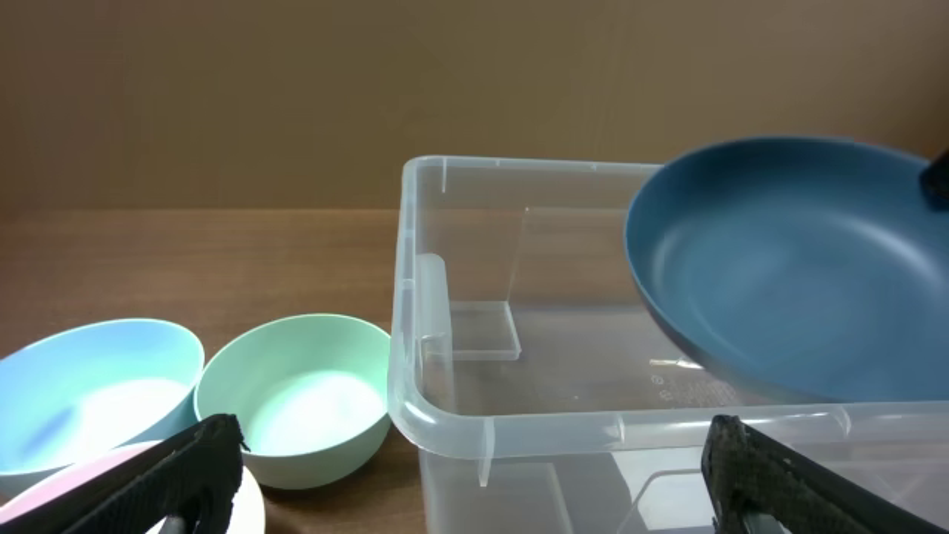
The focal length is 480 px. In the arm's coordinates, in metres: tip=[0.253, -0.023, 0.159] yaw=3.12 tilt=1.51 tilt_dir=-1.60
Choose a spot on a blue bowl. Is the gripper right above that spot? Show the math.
Blue bowl: at (97, 384)
Spot straight below the gripper: below the picture
Gap right in the picture ~ -0.238 m
Gap up in the picture ~ 0.169 m
Picture right, in the arm's axes = (cos(yaw), sin(yaw)) = (cos(3.12), sin(3.12)) = (-1.000, 0.022)
Picture up, in the arm's axes = (-sin(yaw), cos(yaw)) = (-0.022, -1.000)
Move = gap right * picture right + gap up * picture up = -0.238 * (-1.000, 0.022) + 0.169 * (-0.022, -1.000) = (0.234, -0.174) m
Goal = tip + move = (0.253, -0.023) + (0.234, -0.174) = (0.487, -0.197) m
Length of the move = sqrt(0.234**2 + (-0.174)**2) = 0.292 m
Lined up (within 0.02 m)? 0.292 >= 0.02, so no
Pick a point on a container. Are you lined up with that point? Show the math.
Container: at (552, 402)
Spot straight below the gripper: below the picture
Gap right in the picture ~ 0.067 m
Gap up in the picture ~ 0.181 m
Picture right, in the arm's axes = (cos(yaw), sin(yaw)) = (cos(3.12), sin(3.12)) = (-1.000, 0.022)
Picture up, in the arm's axes = (-sin(yaw), cos(yaw)) = (-0.022, -1.000)
Move = gap right * picture right + gap up * picture up = 0.067 * (-1.000, 0.022) + 0.181 * (-0.022, -1.000) = (-0.071, -0.180) m
Goal = tip + move = (0.253, -0.023) + (-0.071, -0.180) = (0.182, -0.203) m
Length of the move = sqrt((-0.071)**2 + (-0.180)**2) = 0.193 m
Lined up (within 0.02 m)? 0.193 >= 0.02, so no
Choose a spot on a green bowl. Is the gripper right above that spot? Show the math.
Green bowl: at (294, 377)
Spot straight below the gripper: below the picture
Gap right in the picture ~ -0.115 m
Gap up in the picture ~ 0.190 m
Picture right, in the arm's axes = (cos(yaw), sin(yaw)) = (cos(3.12), sin(3.12)) = (-1.000, 0.022)
Picture up, in the arm's axes = (-sin(yaw), cos(yaw)) = (-0.022, -1.000)
Move = gap right * picture right + gap up * picture up = -0.115 * (-1.000, 0.022) + 0.190 * (-0.022, -1.000) = (0.111, -0.193) m
Goal = tip + move = (0.253, -0.023) + (0.111, -0.193) = (0.364, -0.216) m
Length of the move = sqrt(0.111**2 + (-0.193)**2) = 0.223 m
Lined up (within 0.02 m)? 0.223 >= 0.02, so no
